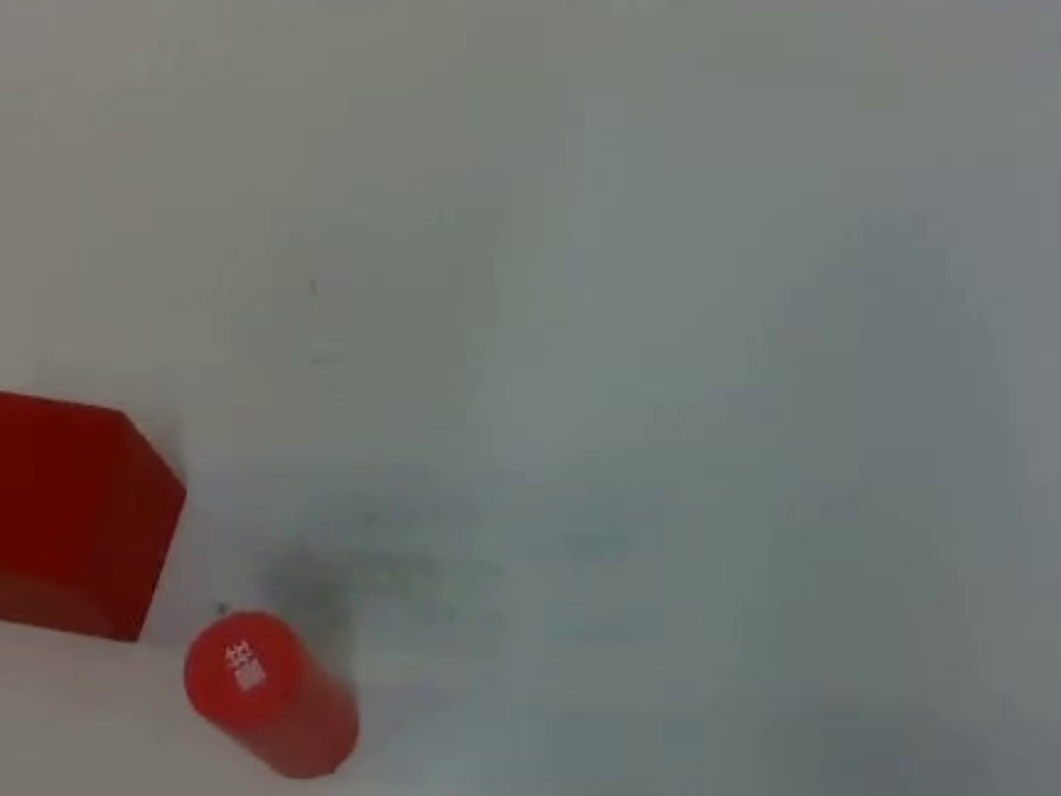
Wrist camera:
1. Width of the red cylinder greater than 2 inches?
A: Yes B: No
B
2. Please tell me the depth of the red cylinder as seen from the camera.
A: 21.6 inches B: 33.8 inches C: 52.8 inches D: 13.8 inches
D
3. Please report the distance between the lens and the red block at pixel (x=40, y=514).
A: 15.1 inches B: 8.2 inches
A
